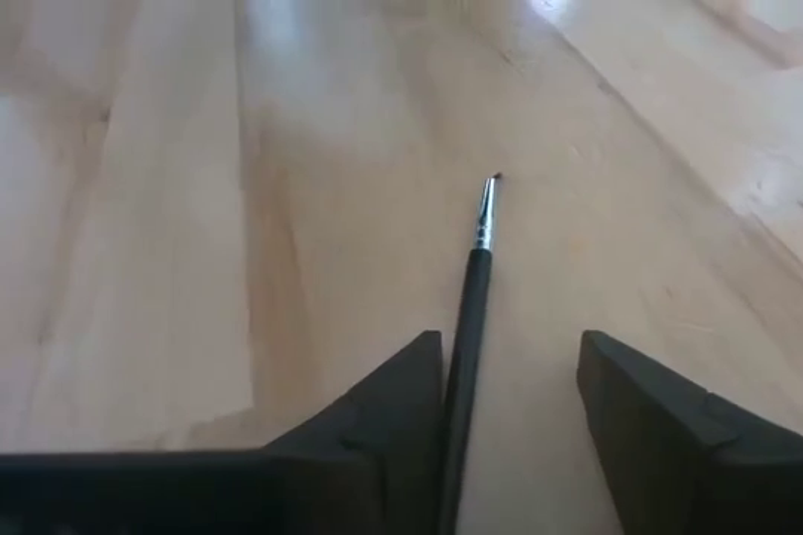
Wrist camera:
How much further along its pointing direction must the tool tip go to reach the level of the silver ferrule (millimetres)? Reply in plain English.
Looks like 34 mm.
Vertically, in the tool's frame, how far is it from the tool tip's line to the silver ferrule (millimetres)? Reply in plain English.
About 25 mm up.
Find the left/right offset of the silver ferrule relative to the tips of the gripper. (in millimetres) Reply in plain English.
My estimate is 6 mm to the left.
